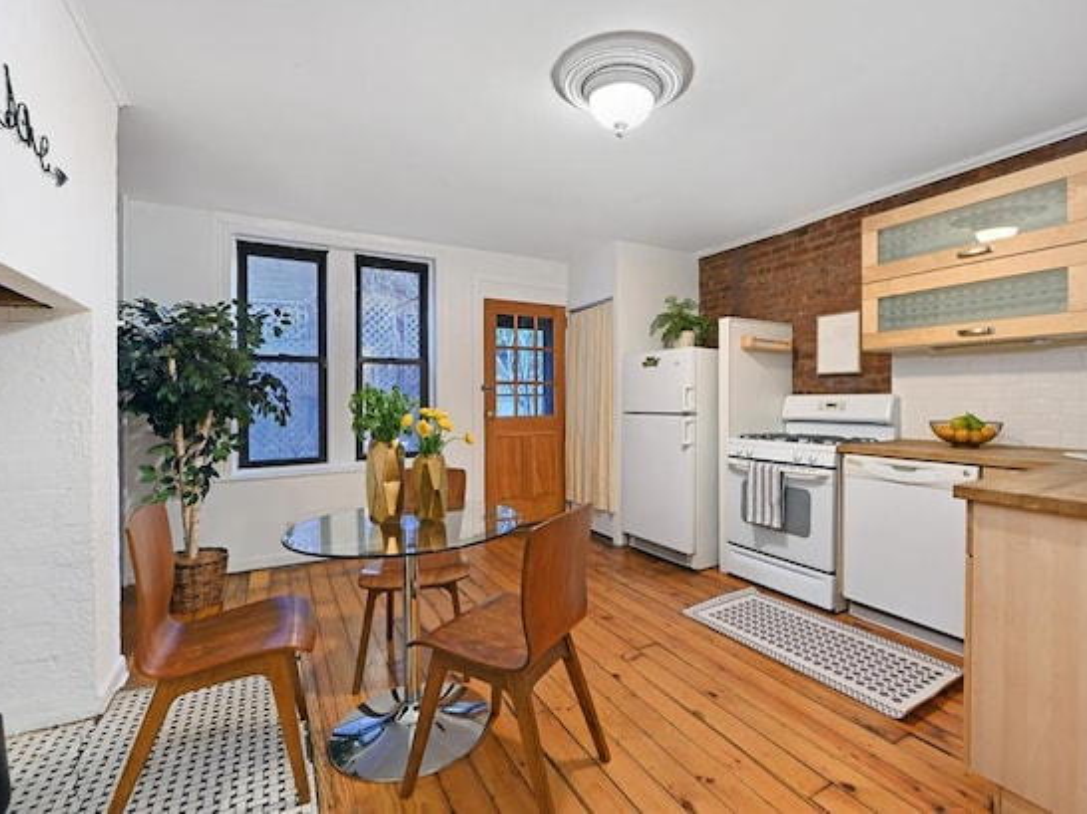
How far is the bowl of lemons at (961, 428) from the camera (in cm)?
270.7
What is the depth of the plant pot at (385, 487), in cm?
197.7
